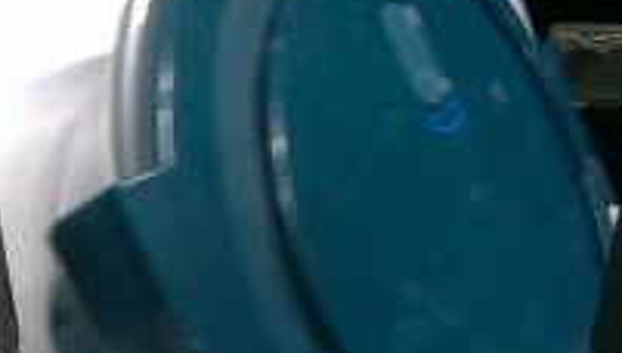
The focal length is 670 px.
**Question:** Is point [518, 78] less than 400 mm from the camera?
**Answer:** Yes

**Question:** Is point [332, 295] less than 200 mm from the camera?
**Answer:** Yes

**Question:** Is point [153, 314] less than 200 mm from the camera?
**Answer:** Yes

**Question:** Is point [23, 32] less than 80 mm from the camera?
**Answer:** No

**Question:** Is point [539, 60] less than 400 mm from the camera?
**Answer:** Yes

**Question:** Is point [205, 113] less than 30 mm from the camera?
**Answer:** No

